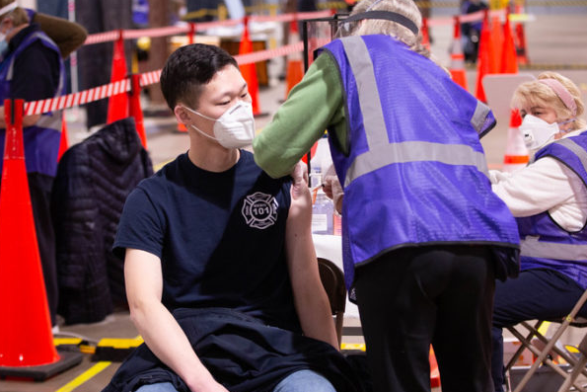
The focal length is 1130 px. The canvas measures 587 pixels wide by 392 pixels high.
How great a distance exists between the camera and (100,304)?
19.6 ft

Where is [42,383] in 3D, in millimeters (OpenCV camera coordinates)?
(-1131, 846, 5117)

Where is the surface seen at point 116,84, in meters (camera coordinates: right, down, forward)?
(-0.97, -0.61, 6.20)

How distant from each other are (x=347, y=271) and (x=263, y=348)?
0.32 metres

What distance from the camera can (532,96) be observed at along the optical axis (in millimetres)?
4225

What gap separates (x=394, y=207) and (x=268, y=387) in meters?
0.56

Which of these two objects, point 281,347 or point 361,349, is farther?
point 361,349

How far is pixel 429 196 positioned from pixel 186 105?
78 cm

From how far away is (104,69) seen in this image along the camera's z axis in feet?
42.6

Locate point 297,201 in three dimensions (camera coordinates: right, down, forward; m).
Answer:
(0.01, 0.02, 3.16)

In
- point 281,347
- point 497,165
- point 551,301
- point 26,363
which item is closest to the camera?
point 281,347

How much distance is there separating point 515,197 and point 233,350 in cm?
144

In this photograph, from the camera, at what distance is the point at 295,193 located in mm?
3170

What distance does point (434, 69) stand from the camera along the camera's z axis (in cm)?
288

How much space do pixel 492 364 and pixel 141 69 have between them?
576 inches

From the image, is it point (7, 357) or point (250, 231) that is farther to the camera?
point (7, 357)

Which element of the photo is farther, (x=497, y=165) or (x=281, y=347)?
(x=497, y=165)

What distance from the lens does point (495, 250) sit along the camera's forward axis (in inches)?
110

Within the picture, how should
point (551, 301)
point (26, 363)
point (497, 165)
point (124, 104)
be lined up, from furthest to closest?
point (497, 165) > point (124, 104) > point (26, 363) > point (551, 301)

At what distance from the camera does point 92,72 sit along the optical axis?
12802mm

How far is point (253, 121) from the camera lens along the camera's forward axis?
3.04m

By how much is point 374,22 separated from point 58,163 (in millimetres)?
3267

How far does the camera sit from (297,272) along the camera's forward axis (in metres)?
3.14
